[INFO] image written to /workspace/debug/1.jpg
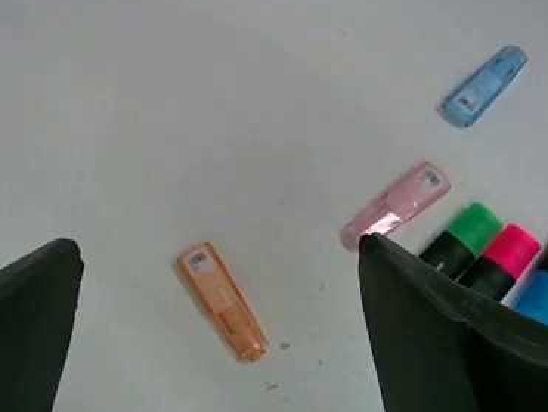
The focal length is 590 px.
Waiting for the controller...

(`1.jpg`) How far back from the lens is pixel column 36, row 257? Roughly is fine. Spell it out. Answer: Five inches
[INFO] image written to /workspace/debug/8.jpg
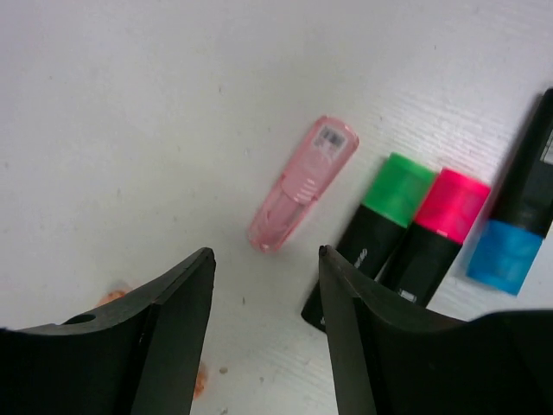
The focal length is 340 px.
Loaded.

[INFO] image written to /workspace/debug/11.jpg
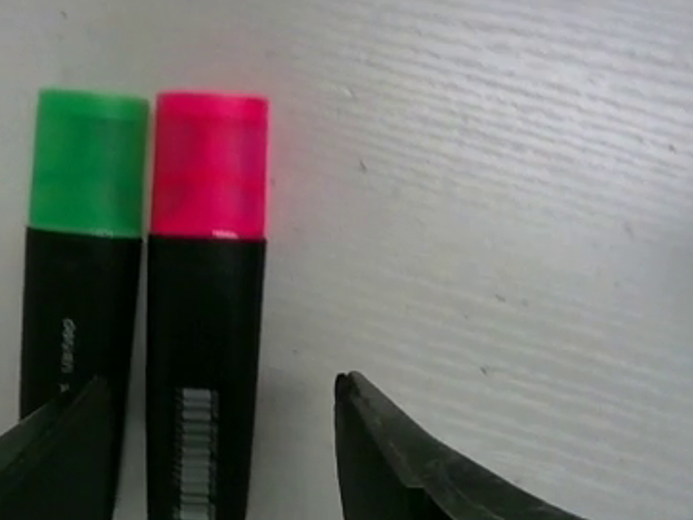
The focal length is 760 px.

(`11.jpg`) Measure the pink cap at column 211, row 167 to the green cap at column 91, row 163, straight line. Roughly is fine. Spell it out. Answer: One inch
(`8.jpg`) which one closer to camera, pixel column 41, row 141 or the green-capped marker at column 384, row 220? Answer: The green-capped marker at column 384, row 220
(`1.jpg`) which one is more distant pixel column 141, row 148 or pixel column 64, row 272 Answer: Pixel column 141, row 148
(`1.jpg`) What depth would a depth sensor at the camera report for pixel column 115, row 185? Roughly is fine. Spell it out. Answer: Sixteen inches
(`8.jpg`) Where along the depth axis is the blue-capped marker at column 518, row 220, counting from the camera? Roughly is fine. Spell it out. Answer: Six inches
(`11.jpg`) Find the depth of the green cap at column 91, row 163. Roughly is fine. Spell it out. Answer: Six inches
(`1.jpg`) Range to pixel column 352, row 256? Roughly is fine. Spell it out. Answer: Sixteen inches
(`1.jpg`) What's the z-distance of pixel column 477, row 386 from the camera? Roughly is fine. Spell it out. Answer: Three inches
